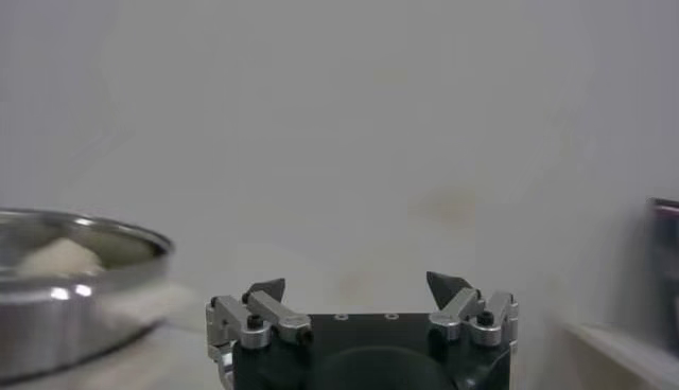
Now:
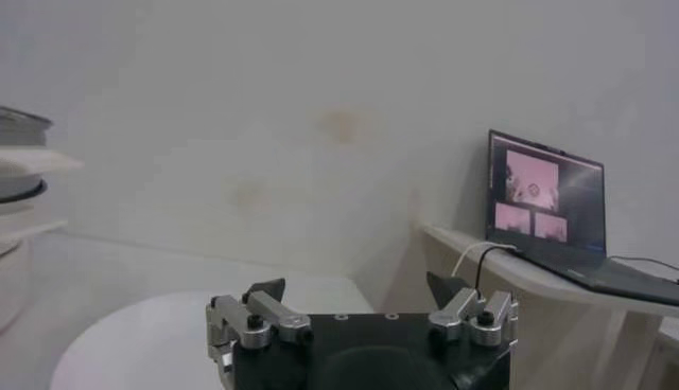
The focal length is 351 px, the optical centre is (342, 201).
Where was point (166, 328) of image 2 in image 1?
out of view
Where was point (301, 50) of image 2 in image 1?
[407, 131]
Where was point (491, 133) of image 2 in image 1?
[657, 203]
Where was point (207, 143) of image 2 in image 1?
[314, 234]
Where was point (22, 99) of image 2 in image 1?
[159, 204]
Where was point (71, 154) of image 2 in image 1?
[193, 251]
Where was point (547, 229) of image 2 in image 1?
out of view
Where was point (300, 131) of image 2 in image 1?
[410, 216]
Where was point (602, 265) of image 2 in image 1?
out of view
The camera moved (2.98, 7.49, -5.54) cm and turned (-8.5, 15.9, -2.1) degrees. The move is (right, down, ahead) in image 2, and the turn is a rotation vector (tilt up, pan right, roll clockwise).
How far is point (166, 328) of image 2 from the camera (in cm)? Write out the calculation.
Match in image 1: out of view, so can't triangulate
Depth ≈ 41.9 cm
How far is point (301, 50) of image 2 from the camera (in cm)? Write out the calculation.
Match in image 1: (407, 131)
Lens distortion: small
Corrected for the turn = (407, 131) rotated by (8.5, -15.9, 2.1) degrees = (313, 77)
Disparity in y = 77 − 50 = 27 px
Pixels from centre = 77 − 201 = -124 px
Depth = (focal length × move down − pixels from centre × move ahead) / disparity = (351 × 7.49 − (-124) × (-5.54)) / 27 = (2628.99 − 686.96) / 27 = 1942.03 / 27 = 71.9 cm
